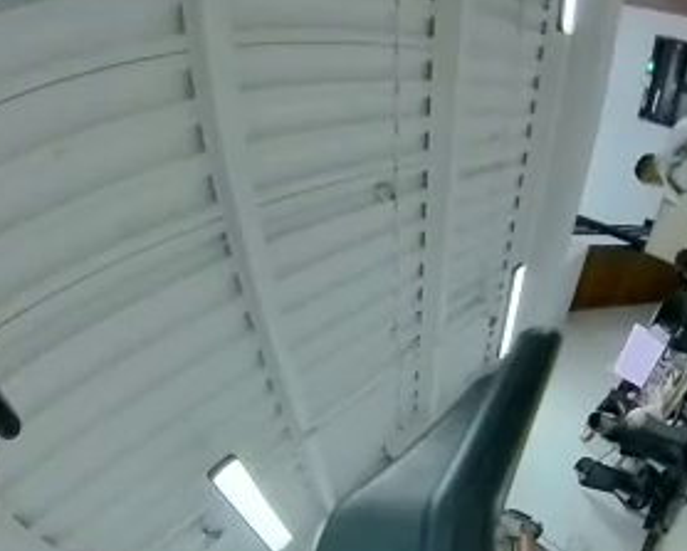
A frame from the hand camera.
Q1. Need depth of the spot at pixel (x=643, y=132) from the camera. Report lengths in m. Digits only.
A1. 6.836

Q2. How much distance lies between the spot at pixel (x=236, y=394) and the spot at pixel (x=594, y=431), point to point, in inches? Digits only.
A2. 105.9

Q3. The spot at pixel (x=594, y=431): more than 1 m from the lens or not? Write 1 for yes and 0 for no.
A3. 1

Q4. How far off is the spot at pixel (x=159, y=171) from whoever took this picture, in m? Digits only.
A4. 1.701

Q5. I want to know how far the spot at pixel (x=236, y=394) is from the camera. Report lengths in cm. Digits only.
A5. 232.9

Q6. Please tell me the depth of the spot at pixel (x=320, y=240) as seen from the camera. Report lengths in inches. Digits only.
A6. 95.4

